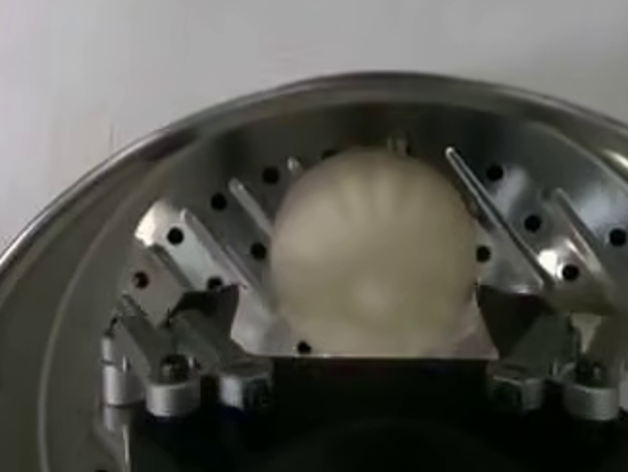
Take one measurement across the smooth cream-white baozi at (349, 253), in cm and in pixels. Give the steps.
Real size ≈ 7.6 cm
Opposite edges: (268, 253), (474, 253)
Apparent size = 474 - 268 = 206 px
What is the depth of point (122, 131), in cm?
39.8
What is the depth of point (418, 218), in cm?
21.1
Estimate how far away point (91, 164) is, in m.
0.401
